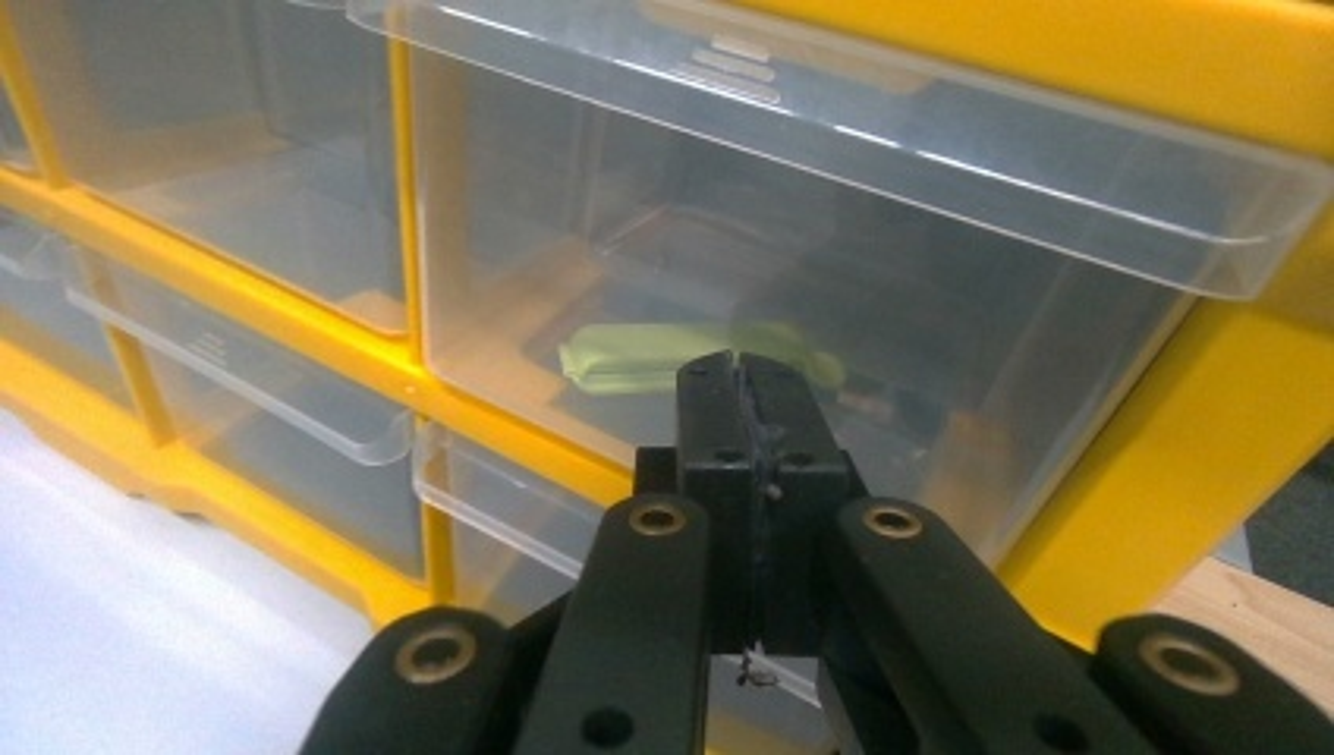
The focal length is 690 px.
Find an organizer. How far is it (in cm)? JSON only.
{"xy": [316, 467], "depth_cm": 20.1}
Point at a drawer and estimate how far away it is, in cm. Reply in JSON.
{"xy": [526, 526], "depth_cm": 14.8}
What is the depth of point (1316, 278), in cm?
6.8
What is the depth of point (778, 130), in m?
0.09
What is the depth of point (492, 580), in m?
0.19
